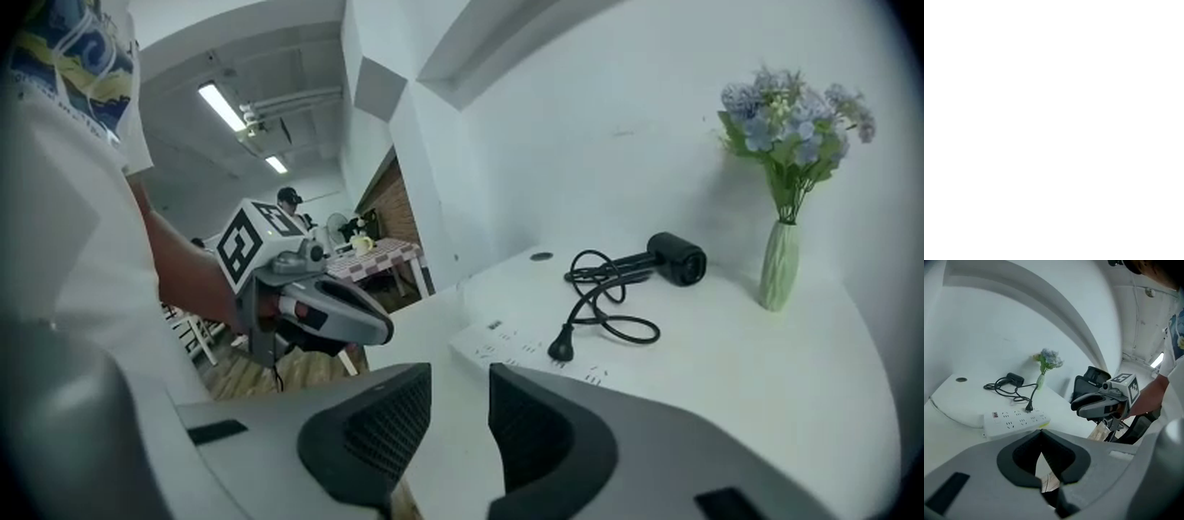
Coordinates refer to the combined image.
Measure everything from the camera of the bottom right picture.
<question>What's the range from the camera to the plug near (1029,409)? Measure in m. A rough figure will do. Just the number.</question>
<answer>0.26</answer>
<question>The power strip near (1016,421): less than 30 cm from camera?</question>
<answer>Yep.</answer>
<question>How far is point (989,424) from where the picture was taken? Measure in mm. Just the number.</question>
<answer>149</answer>
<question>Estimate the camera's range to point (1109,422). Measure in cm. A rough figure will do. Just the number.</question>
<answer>19</answer>
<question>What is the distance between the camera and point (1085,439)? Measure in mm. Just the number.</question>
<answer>69</answer>
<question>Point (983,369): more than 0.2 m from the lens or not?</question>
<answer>Yep.</answer>
